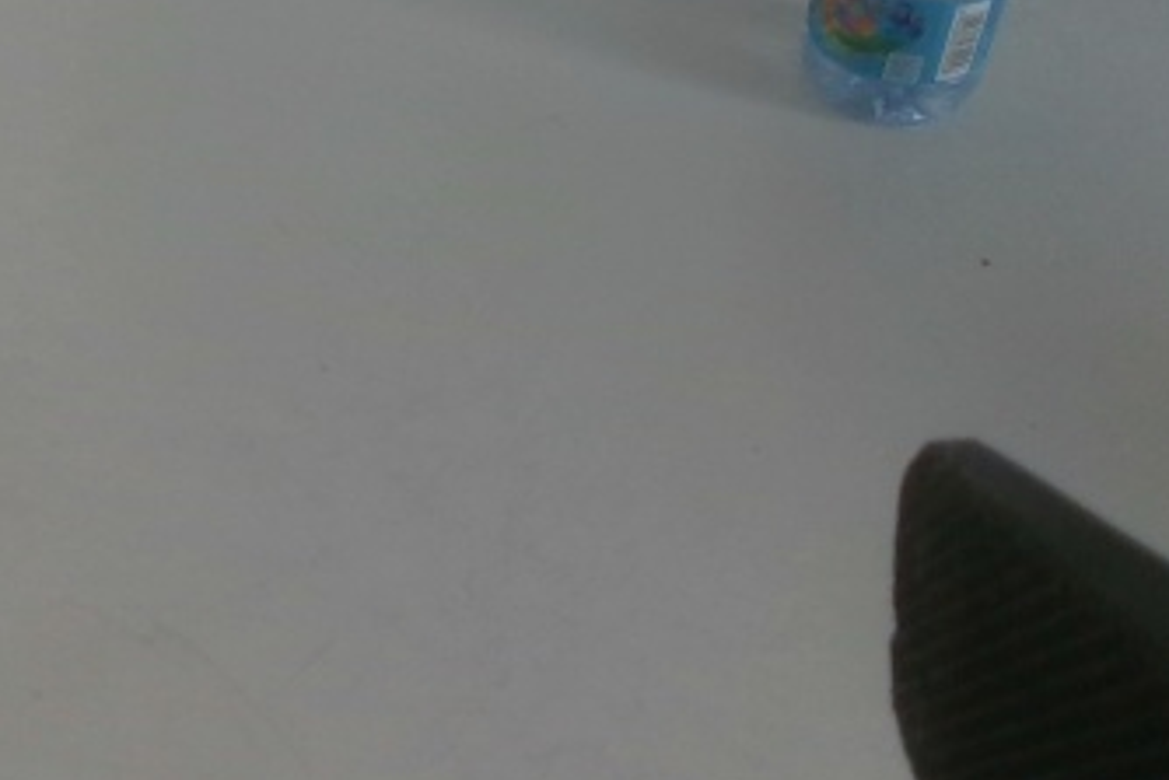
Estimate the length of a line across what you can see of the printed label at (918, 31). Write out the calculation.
Physical size ≈ 6.1 cm
Endpoints: (809, 6), (987, 47)
Size in the image = √((987 - 809)² + (47 - 6)²) = 183 px
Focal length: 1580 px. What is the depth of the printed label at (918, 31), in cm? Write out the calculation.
Depth = focal length · physical size / size in the image = 1580 · 6.1 / 183 = 52.7 cm
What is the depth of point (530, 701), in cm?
40.8
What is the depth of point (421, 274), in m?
0.517
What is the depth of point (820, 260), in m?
0.522
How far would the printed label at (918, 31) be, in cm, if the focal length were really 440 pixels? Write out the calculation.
Depth = focal length · physical size / size in the image = 440 · 6.1 / 183 = 14.7 cm
